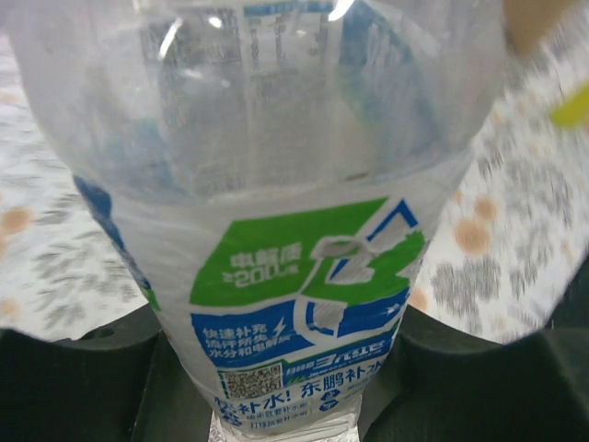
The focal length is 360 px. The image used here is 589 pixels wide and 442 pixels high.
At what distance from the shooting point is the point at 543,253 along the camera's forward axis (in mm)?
403

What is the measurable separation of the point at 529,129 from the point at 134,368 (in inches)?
21.86

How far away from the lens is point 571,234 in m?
0.416

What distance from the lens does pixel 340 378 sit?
79mm

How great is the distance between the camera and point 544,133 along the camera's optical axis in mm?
469

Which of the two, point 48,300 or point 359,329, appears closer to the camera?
point 359,329

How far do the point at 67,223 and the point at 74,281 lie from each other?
6.3cm

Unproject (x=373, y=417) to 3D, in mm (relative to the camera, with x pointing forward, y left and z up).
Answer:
(88, -21, -48)

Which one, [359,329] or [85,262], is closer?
[359,329]

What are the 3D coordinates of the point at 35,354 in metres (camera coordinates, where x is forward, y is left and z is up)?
(0.040, 0.028, -0.015)

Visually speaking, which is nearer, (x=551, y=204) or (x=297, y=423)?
(x=297, y=423)

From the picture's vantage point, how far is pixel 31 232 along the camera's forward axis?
0.360 meters

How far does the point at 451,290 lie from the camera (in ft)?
1.237

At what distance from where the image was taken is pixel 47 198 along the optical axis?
1.232 ft

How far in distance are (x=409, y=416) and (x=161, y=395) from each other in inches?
1.97

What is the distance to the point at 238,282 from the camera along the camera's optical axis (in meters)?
0.055

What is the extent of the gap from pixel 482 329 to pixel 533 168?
0.734ft
